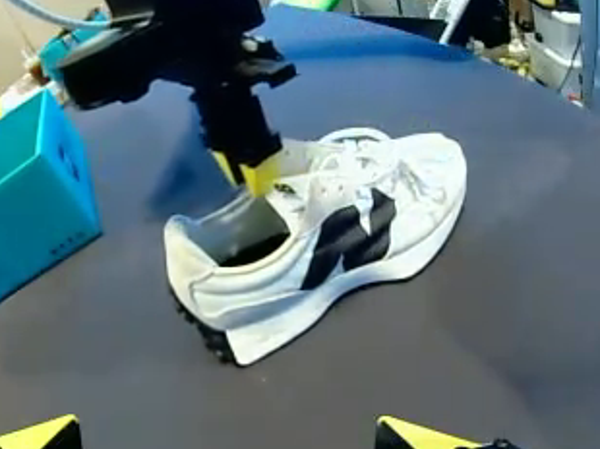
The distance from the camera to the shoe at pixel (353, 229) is 30.2 cm.
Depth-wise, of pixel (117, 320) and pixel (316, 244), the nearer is pixel (316, 244).
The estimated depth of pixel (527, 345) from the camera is 27.1 cm.
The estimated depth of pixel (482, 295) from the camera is 31.0 cm.
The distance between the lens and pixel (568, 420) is 22.1 cm.
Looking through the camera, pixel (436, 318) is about 30.6 cm away.
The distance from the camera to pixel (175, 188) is 51.2 cm.
